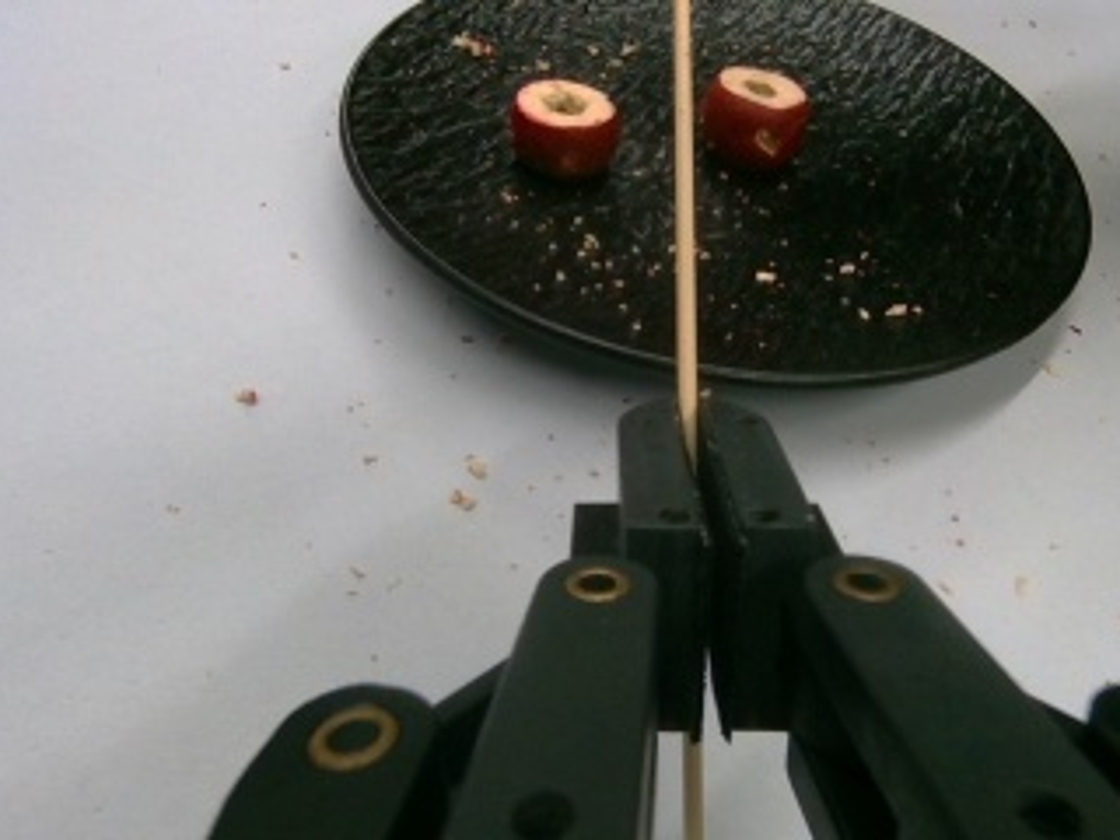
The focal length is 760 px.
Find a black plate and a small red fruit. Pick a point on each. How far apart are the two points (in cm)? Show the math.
Black plate: at (894, 253), depth ~ 20.3 cm
Small red fruit: at (754, 103), depth ~ 20.9 cm
Gap across the image ~ 5.6 cm
Depth gap = 20.9 - 20.3 = 0.6 cm
Straight-line distance = sqrt(gap across the image**2 + depth gap**2) = sqrt(5.6**2 + 0.6**2) = 5.6 cm
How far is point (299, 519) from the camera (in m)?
0.149
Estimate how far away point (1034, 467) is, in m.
0.176
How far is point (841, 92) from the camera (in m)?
0.256
